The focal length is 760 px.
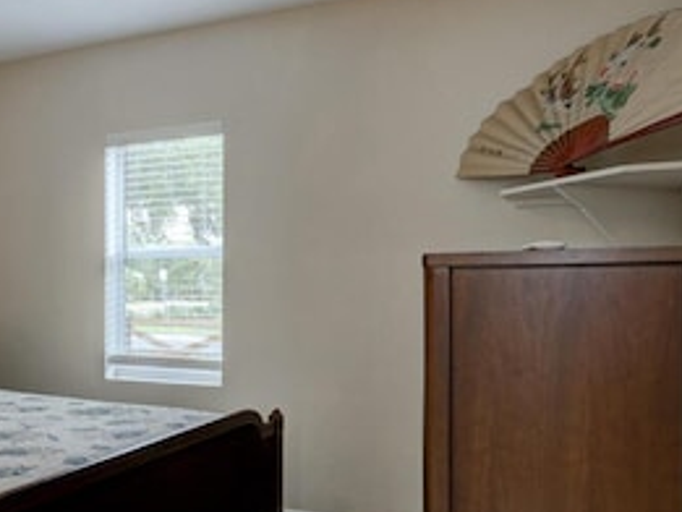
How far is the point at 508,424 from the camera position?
170 cm

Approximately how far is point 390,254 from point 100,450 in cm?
167

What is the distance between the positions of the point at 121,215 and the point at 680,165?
263 centimetres

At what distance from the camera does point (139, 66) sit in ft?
13.1

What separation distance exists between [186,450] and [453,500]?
1.11 m

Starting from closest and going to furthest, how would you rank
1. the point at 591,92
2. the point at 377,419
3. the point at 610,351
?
the point at 610,351
the point at 591,92
the point at 377,419

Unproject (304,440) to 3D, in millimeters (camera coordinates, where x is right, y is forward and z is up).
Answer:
(-192, 3682, -874)

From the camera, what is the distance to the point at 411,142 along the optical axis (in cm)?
356

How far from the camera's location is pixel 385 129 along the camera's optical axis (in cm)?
360

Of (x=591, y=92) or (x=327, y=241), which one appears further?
(x=327, y=241)

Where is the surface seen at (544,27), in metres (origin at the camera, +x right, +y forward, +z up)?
(0.77, 3.41, 0.92)

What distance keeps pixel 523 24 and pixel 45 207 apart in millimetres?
2600

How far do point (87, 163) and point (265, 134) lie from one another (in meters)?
1.08

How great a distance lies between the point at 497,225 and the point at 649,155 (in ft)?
1.92

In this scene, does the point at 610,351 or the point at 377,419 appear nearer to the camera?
the point at 610,351

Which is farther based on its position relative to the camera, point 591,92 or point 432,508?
point 591,92

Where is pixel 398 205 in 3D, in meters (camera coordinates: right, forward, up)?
(0.22, 3.57, 0.22)

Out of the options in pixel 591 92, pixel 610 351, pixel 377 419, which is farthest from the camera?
pixel 377 419

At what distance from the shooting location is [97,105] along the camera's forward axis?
13.4ft

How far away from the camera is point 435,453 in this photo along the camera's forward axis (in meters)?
1.73

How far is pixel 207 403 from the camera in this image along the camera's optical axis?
3.87 metres

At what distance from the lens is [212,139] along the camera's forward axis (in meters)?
3.90

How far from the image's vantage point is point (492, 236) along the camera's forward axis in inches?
136
